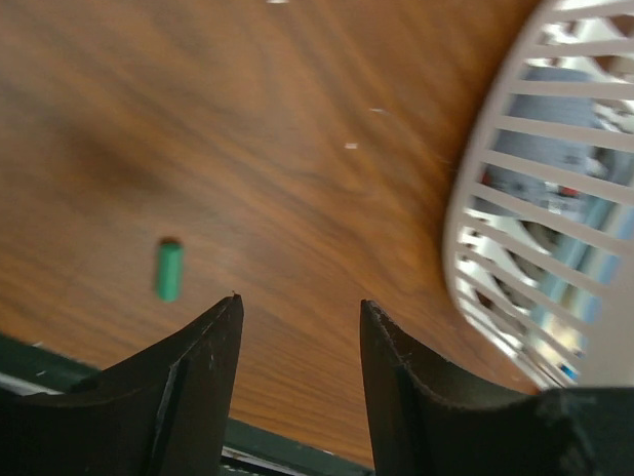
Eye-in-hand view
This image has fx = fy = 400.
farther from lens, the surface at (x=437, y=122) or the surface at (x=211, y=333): the surface at (x=437, y=122)
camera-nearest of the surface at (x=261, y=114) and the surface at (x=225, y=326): the surface at (x=225, y=326)
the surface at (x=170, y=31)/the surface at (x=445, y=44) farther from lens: the surface at (x=445, y=44)
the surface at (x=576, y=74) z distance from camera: 22.7 cm
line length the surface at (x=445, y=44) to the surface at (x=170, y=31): 16.1 cm
